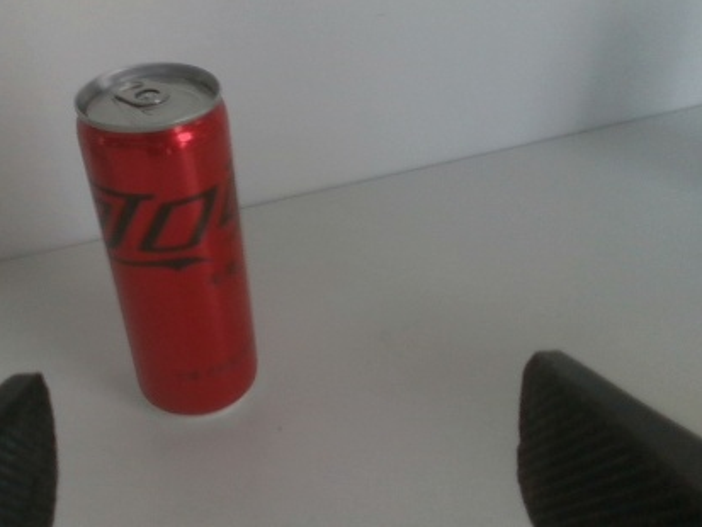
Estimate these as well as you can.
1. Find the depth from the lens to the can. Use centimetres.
28.1 centimeters
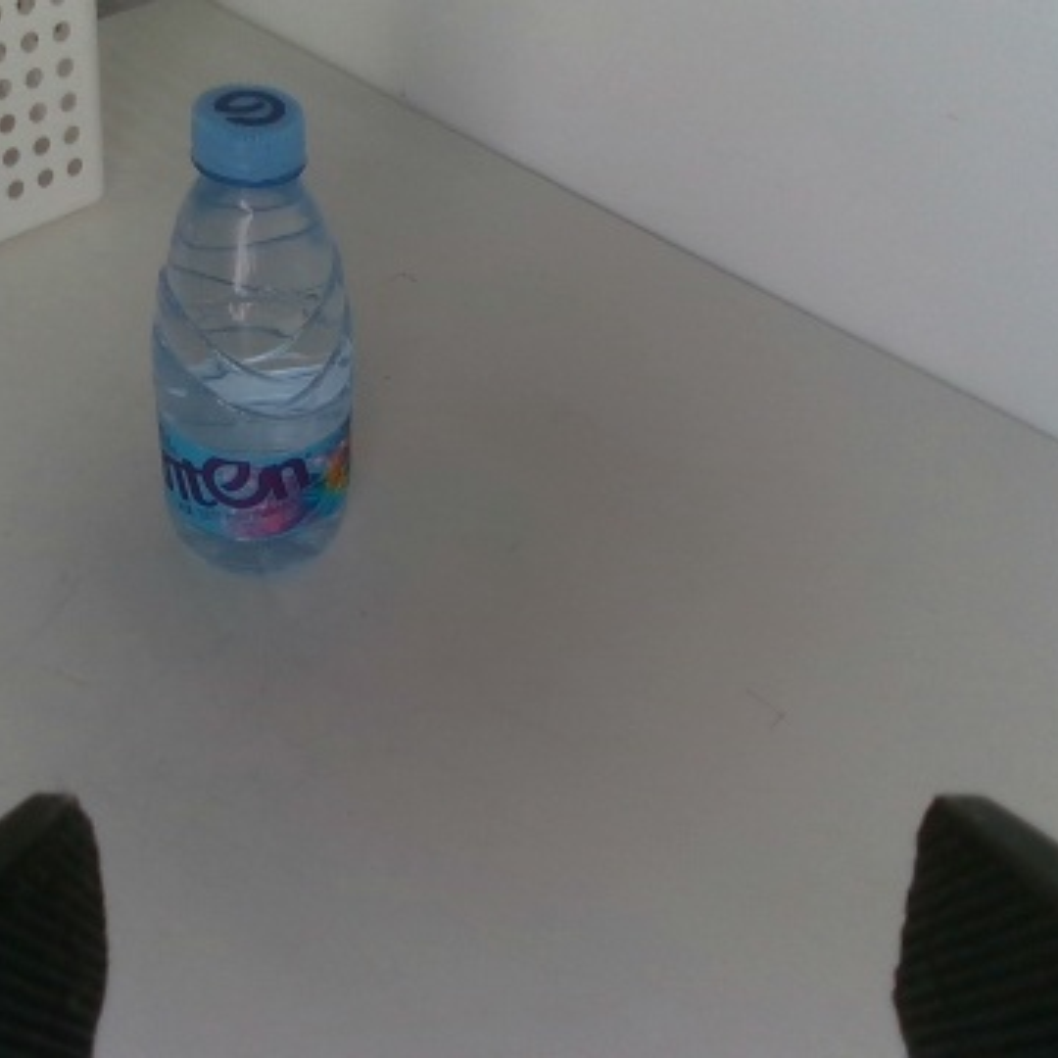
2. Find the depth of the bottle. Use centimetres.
40.3 centimeters
